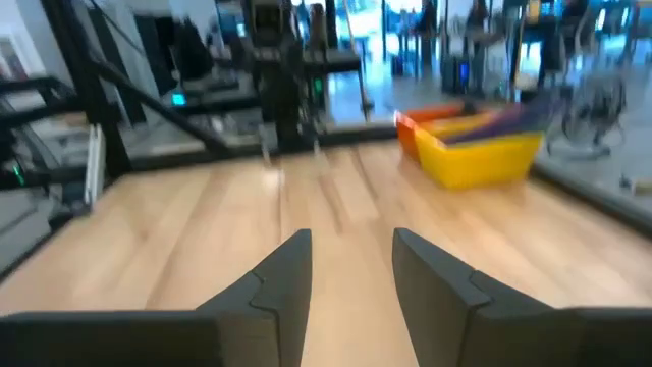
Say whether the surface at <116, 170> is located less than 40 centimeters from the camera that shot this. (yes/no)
No
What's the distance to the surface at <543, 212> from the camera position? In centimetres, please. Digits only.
41.2
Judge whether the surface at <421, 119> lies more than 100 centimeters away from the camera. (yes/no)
No
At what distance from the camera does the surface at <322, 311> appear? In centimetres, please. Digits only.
30.4
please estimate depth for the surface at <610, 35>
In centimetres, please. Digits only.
408.2
